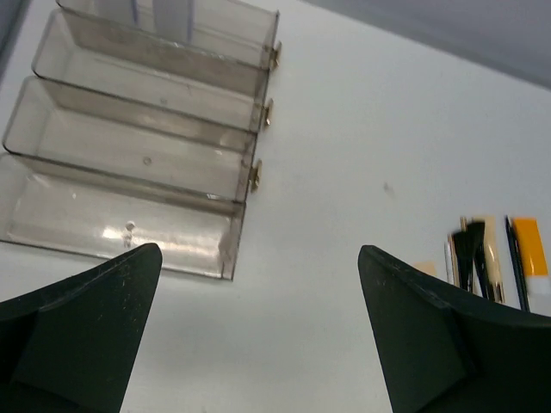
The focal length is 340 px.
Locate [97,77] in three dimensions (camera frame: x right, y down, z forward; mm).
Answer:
(-203, -156, 388)

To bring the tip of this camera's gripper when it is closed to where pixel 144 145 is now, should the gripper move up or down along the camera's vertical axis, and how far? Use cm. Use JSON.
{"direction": "up", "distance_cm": 9.3}

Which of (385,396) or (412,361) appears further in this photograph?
(385,396)

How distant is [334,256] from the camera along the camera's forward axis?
424 millimetres

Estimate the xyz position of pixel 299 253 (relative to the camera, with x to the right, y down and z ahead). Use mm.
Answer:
(33, 51, 413)

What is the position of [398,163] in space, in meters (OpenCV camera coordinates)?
(0.180, -0.068, 0.478)

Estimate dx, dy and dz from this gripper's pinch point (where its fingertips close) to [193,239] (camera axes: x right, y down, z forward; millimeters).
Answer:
(-84, 15, 232)

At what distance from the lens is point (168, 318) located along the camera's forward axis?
360 millimetres

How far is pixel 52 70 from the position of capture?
35.7 cm

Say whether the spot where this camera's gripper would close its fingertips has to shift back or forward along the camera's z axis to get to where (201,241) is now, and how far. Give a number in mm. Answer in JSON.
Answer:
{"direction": "forward", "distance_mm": 234}

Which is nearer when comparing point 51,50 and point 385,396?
point 51,50

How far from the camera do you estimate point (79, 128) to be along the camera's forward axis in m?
0.37

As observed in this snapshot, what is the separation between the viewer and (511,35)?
1.790ft

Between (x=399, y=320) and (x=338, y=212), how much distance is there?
33.9 centimetres

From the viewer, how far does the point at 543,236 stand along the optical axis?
525 millimetres

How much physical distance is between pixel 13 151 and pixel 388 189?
1.434 feet

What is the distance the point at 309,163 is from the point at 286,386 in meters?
0.27

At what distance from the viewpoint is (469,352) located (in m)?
0.07

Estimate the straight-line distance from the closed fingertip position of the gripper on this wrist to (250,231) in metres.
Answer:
0.25

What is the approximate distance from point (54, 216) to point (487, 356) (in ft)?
1.29

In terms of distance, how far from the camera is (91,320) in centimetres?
9.3

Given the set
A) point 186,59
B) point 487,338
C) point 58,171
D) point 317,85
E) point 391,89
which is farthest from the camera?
point 391,89

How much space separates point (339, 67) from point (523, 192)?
35.6 centimetres

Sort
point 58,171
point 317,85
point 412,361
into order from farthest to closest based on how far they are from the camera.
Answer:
1. point 317,85
2. point 58,171
3. point 412,361

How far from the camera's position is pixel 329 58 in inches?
18.99

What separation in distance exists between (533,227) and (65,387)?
625mm

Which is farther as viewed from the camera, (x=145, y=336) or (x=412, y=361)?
(x=145, y=336)
